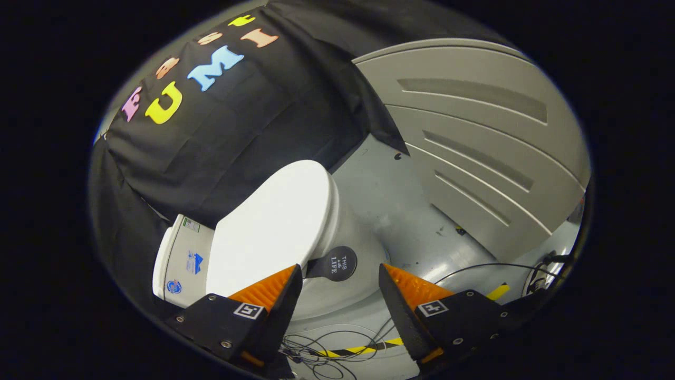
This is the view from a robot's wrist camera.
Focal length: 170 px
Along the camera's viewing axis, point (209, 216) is 953 millimeters out.
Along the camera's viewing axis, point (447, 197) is 387 millimeters out.
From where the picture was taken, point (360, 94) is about 928 millimeters away.
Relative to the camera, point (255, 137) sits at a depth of 901 millimeters.
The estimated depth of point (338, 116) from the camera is 1050 millimeters.
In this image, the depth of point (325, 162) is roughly 1172 millimeters.
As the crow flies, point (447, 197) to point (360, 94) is 947 millimeters.
